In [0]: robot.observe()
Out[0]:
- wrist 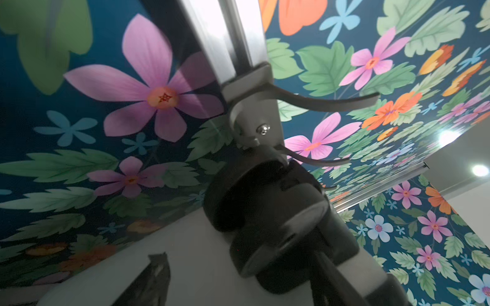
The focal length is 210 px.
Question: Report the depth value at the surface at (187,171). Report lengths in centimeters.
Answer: 25

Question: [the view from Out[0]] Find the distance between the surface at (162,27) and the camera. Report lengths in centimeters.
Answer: 11

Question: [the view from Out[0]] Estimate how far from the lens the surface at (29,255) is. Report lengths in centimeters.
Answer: 26

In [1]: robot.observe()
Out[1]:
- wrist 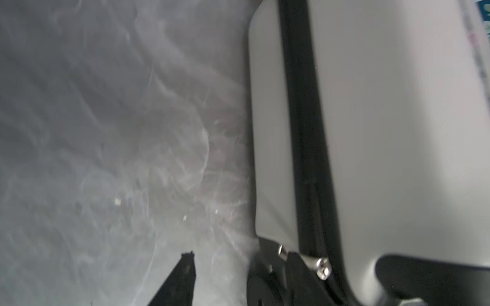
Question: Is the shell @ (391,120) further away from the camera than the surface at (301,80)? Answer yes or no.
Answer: No.

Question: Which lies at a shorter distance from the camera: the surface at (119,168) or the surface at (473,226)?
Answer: surface at (473,226)

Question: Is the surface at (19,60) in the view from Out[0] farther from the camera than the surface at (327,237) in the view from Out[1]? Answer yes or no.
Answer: No.

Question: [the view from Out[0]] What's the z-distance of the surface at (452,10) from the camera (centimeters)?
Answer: 18

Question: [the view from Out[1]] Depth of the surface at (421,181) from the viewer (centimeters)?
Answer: 13

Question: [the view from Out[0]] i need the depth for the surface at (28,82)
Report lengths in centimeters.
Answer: 11

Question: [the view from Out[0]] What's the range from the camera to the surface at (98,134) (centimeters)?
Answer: 16

